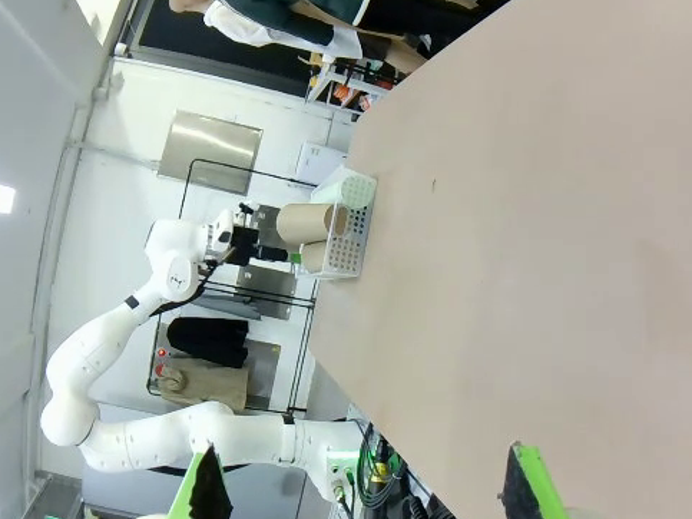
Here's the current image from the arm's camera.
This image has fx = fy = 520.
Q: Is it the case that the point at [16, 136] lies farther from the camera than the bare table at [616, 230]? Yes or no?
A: Yes
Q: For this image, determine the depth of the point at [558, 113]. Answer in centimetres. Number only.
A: 45.1
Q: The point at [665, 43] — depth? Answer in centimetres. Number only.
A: 32.1
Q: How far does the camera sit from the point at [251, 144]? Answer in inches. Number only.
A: 164.0
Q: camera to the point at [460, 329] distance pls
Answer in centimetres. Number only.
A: 55.3
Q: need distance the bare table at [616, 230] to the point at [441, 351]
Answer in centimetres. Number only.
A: 27.7
